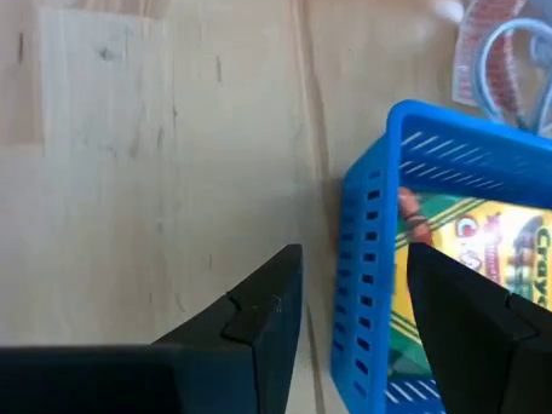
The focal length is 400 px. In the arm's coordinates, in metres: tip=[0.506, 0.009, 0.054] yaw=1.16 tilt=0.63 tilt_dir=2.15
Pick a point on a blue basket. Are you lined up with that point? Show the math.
Blue basket: at (443, 151)
Going straight down, the gripper lands at: (299, 264)
Offset right in the image ≈ 0.044 m
Offset up in the image ≈ 0.043 m
Image right, in the arm's axes = (cos(yaw), sin(yaw)) = (cos(1.16), sin(1.16)) = (0.399, 0.917)
Image up, in the arm's axes = (-sin(yaw), cos(yaw)) = (-0.917, 0.399)
Move = offset right * image right + offset up * image up = 0.044 * (0.399, 0.917) + 0.043 * (-0.917, 0.399) = (-0.022, 0.058) m
New position = tip + move = (0.506, 0.009) + (-0.022, 0.058) = (0.484, 0.067) m
Length of the move = sqrt((-0.022)^2 + 0.058^2) = 0.062 m
Lined up (within 0.02 m)? 0.062 >= 0.02, so no
